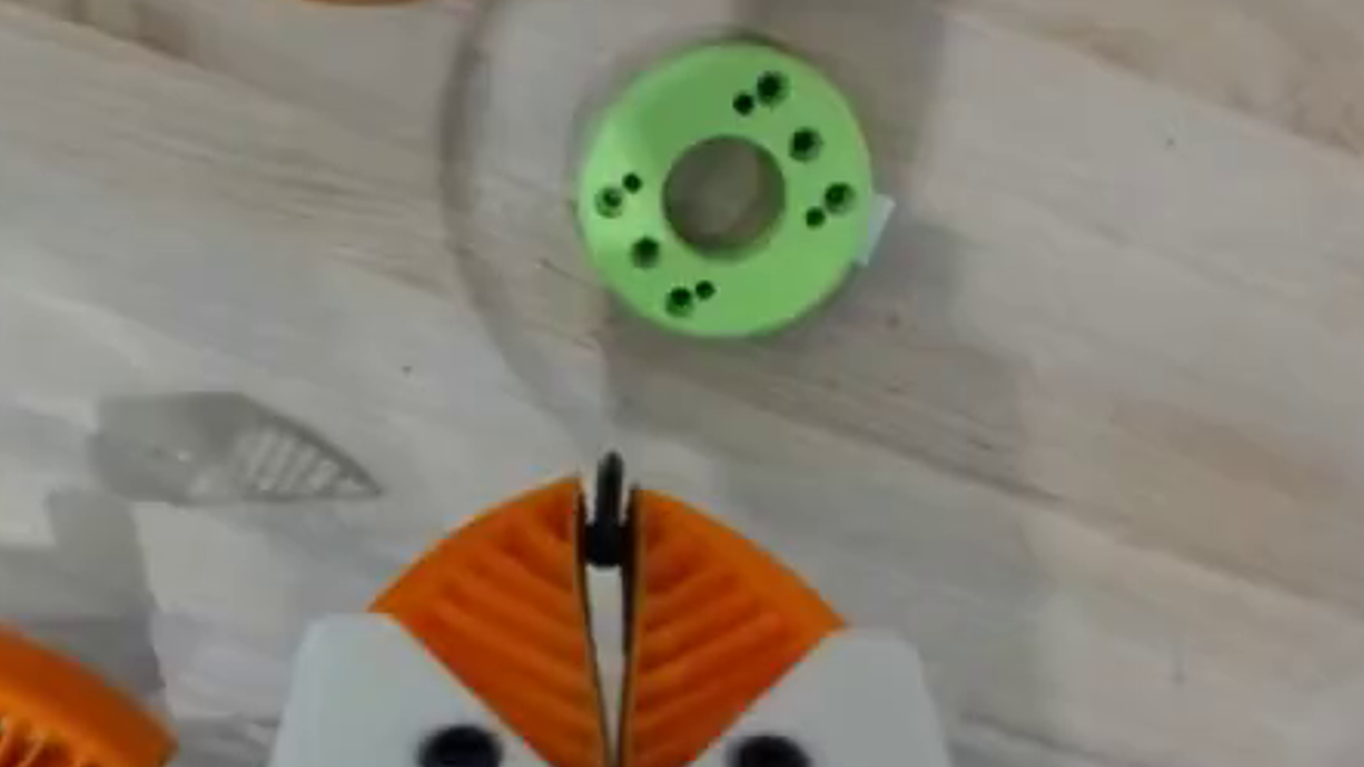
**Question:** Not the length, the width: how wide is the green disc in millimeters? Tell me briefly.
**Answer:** Close to 88 mm.

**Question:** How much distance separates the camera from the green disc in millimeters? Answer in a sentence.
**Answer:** Its depth is about 328 mm.

